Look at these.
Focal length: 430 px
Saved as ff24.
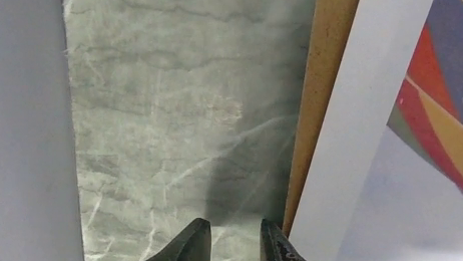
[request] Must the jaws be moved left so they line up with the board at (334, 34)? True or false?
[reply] false
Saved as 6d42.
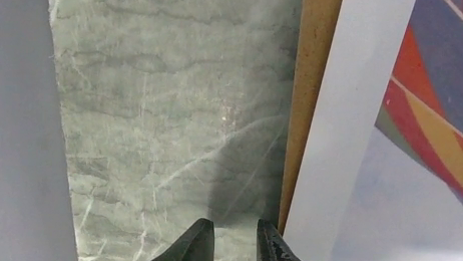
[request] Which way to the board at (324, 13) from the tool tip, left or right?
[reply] right
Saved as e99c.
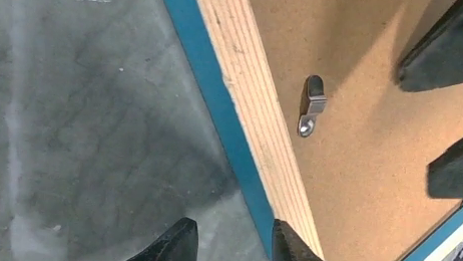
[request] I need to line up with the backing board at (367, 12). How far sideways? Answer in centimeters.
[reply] 4.7 centimetres to the right
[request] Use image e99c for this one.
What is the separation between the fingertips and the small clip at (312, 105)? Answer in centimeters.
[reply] approx. 5.0 centimetres
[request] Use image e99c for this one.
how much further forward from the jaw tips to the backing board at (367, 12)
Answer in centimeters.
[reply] approx. 6.1 centimetres
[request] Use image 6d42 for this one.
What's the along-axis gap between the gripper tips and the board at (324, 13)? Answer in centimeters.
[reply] approx. 2.0 centimetres
